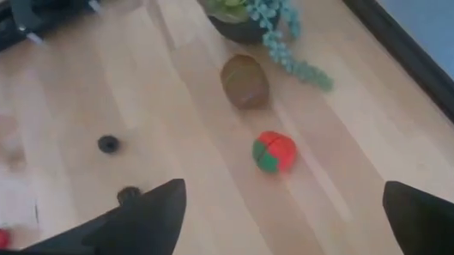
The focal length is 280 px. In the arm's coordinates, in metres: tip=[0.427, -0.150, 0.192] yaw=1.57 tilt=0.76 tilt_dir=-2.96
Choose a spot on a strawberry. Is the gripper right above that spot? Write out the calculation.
Strawberry: pixel (274, 152)
Going straight down, the gripper lands at: (300, 240)
Gap right in the picture ≈ -0.021 m
Gap up in the picture ≈ 0.083 m
Picture right, in the arm's axes = (cos(yaw), sin(yaw)) = (cos(1.57), sin(1.57)) = (0.001, 1.000)
Picture up, in the arm's axes = (-sin(yaw), cos(yaw)) = (-1.000, 0.001)
Move = gap right × picture right + gap up × picture up = -0.021 × (0.001, 1.000) + 0.083 × (-1.000, 0.001) = (-0.083, -0.021) m
Target = tip + move = (0.427, -0.150) + (-0.083, -0.021) = (0.344, -0.171) m
Length of the move = √((-0.083)² + (-0.021)²) = 0.086 m
Lined up (within 0.02 m)? 0.086 ≥ 0.02, so no
